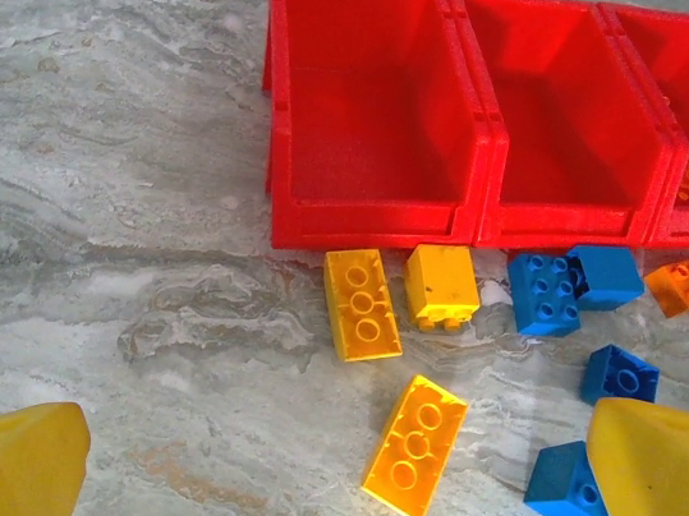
If the yellow brick near x=403, y=474 stays put, which way does the blue lego near x=616, y=372 go to reach it, right or left? left
Picture-wise, is the yellow brick near x=403, y=474 up or down from the studs-up blue brick near x=542, y=291? down
To put the studs-up blue brick near x=542, y=291 where the yellow brick near x=403, y=474 is, should it go right or left in the photo? left
